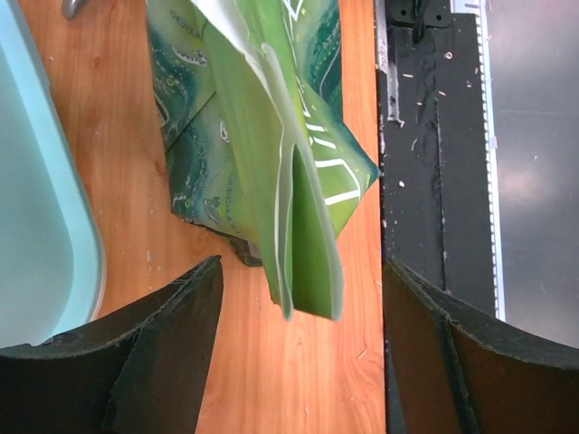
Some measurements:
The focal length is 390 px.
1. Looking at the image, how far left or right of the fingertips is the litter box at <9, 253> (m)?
0.138 left
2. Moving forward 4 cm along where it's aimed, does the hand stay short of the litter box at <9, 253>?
No.
